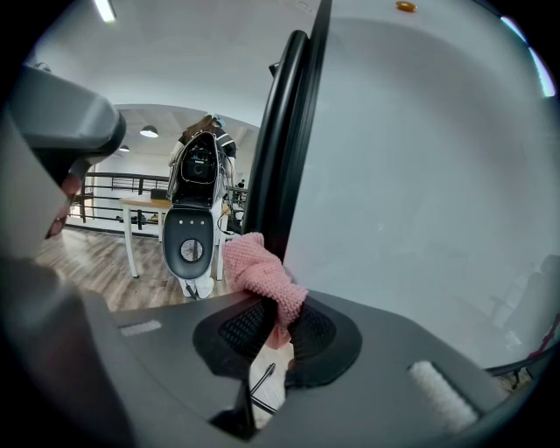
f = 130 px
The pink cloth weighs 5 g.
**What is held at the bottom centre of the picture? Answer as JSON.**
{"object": "pink cloth"}

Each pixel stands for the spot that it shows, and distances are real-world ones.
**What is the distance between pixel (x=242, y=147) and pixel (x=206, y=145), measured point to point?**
Around 5.299 m

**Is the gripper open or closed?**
The gripper is closed on a pink cloth.

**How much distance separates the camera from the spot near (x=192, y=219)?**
Around 0.746 m

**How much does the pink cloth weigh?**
The pink cloth weighs 5 g.

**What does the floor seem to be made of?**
Wood or wood-look planks

